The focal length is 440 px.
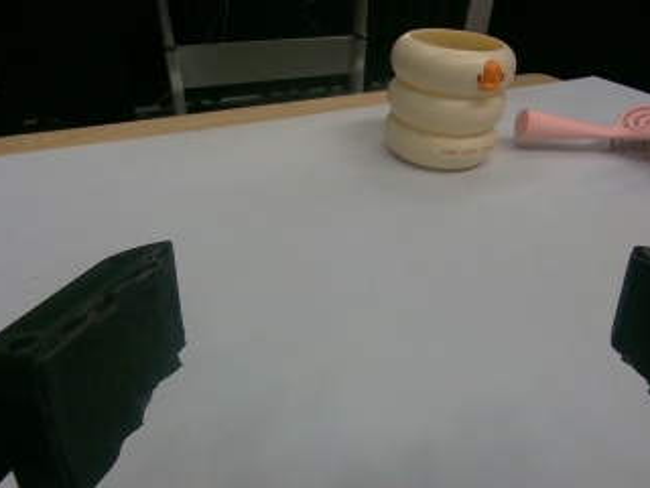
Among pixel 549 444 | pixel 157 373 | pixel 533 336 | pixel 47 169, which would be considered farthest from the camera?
pixel 47 169

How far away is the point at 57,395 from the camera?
0.061 meters

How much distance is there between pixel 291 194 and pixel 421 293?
0.138 m

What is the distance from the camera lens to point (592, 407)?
7.68 inches

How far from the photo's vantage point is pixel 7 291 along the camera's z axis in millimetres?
252

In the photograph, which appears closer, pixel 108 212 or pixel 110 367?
pixel 110 367

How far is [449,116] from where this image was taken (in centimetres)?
34.6

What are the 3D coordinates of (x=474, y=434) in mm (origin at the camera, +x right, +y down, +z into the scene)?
(64, 82, 185)

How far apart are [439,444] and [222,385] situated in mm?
99

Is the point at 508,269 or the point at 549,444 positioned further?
the point at 508,269

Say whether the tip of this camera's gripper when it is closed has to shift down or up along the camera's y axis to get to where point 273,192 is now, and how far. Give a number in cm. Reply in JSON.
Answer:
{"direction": "up", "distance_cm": 4.8}

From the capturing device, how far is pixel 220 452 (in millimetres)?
179

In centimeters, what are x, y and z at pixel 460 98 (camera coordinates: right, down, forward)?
(10.7, -11.5, 34.0)

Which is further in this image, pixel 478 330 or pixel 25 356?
pixel 478 330

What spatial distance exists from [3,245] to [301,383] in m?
0.213

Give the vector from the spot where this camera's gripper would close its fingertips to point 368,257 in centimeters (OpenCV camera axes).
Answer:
(1.1, 0.1, 16.9)

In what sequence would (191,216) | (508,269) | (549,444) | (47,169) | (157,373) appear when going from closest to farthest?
1. (157,373)
2. (549,444)
3. (508,269)
4. (191,216)
5. (47,169)

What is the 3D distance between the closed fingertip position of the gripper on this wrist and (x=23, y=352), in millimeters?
78

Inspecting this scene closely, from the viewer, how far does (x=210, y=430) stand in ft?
0.614

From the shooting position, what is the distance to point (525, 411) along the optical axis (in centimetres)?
19.4

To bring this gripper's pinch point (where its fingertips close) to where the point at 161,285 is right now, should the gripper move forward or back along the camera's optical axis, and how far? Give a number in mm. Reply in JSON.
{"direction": "back", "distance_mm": 28}

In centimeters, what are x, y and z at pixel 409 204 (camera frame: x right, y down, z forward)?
(6.5, -3.0, 33.5)

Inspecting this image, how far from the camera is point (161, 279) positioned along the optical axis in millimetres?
84

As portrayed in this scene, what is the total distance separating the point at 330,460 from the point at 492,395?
8.2cm

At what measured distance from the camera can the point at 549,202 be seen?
34.4cm

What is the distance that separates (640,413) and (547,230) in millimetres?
148

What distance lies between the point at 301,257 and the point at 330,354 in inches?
3.11
